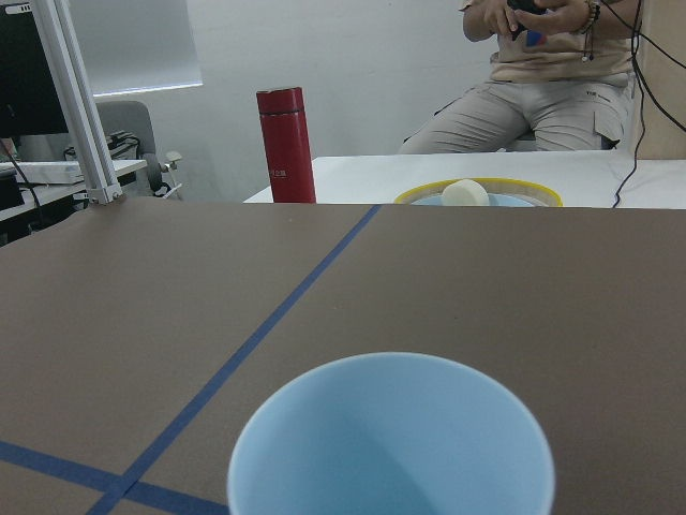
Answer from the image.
(1) Need depth of point (642, 144) from the camera. In m, please. Digits only.
Solution: 0.962
(2) I'm checking: point (349, 53) further than 5 meters from the camera?
Solution: nope
(3) Point (295, 259) or point (470, 145), farther from camera?
Solution: point (470, 145)
(4) How far off is point (26, 411) from whoever took this picture? In m, please. Digits only.
Solution: 0.294
(5) I'm trying to tell which is farther from the camera, point (184, 366) or point (650, 265).
Solution: point (650, 265)
(6) Determine the distance from point (295, 259) to point (650, 265). In m, please. Digits only.
Solution: 0.286
(7) Can you measure point (349, 53) to point (184, 366)? In m, please. Digits only.
Solution: 2.235
